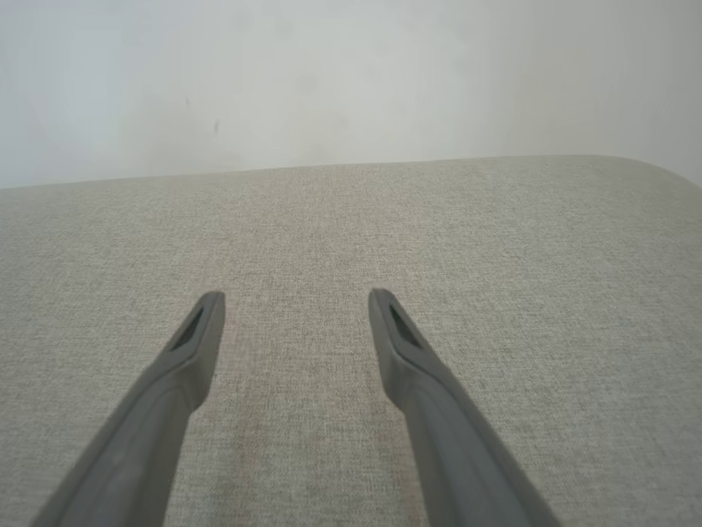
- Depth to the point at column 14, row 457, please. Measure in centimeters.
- 11.6 cm.
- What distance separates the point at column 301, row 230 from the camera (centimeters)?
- 24.3 cm.
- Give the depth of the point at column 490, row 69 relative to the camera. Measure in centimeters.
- 50.4 cm.
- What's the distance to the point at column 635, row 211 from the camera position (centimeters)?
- 28.0 cm.
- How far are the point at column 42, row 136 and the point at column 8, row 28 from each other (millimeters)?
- 141 mm.
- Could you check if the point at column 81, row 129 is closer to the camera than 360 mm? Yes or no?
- No.
